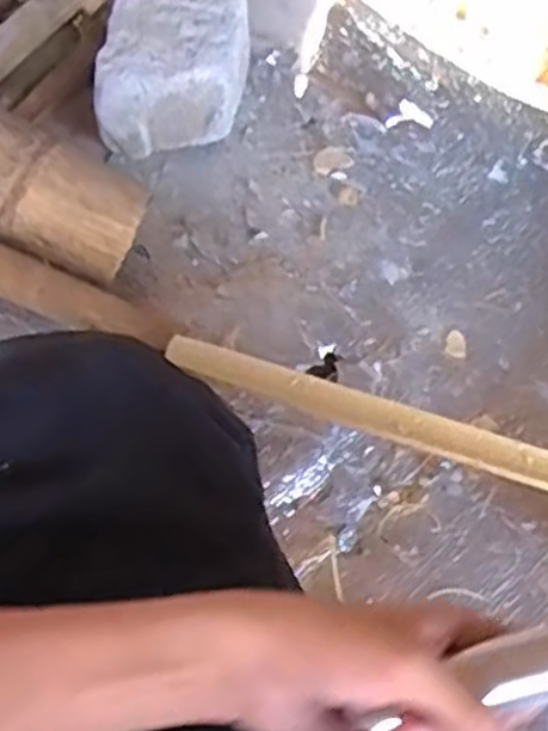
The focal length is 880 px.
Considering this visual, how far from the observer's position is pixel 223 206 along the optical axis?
0.76m

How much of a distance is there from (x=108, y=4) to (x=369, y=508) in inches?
19.58

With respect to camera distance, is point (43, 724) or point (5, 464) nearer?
point (43, 724)

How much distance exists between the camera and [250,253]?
2.406 ft

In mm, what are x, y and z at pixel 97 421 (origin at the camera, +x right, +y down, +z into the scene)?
(-98, 31, 489)

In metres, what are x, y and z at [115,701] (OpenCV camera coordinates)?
(-0.071, 0.150, 0.384)

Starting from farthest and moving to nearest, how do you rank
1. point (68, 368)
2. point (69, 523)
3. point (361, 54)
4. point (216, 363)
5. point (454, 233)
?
point (361, 54), point (454, 233), point (216, 363), point (68, 368), point (69, 523)

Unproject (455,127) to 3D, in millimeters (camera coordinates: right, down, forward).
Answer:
(166, -217, 813)

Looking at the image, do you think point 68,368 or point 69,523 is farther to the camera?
point 68,368

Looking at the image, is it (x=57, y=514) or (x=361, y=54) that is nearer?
(x=57, y=514)

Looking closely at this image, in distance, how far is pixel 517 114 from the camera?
845mm

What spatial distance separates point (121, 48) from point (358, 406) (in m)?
0.37

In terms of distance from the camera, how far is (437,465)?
645 mm

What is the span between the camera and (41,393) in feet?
1.61

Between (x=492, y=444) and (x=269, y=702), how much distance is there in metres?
0.27

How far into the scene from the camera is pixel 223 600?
1.296 ft

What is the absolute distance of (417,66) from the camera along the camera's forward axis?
2.807 feet

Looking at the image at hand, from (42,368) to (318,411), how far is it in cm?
20.3

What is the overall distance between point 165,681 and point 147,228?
43.5 centimetres

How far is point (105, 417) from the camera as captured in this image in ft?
1.61

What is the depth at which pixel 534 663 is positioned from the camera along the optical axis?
15.02 inches

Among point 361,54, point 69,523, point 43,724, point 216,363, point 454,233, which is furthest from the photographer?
point 361,54

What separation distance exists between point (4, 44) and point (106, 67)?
0.296 ft
